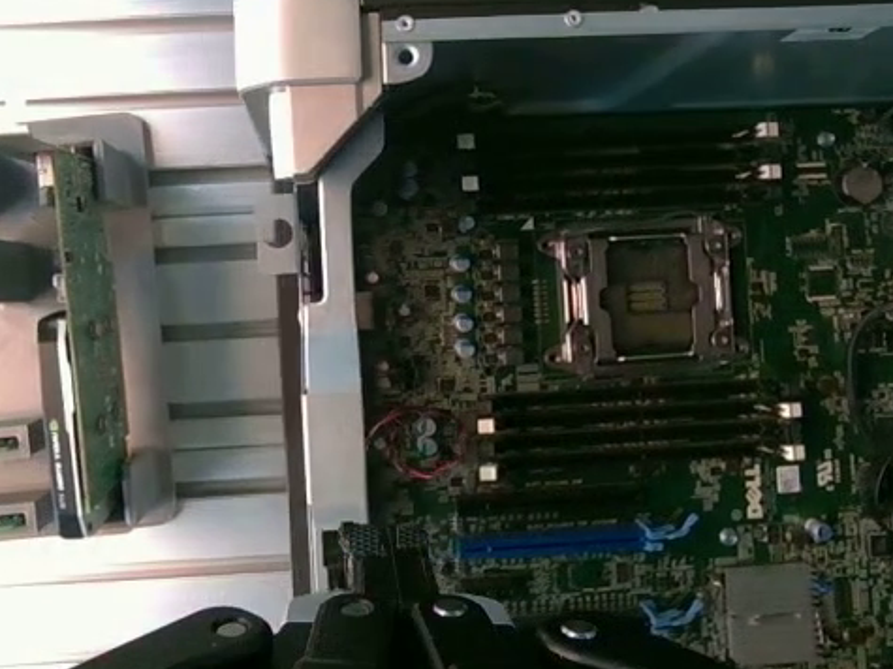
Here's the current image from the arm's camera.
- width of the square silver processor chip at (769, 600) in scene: 42 mm
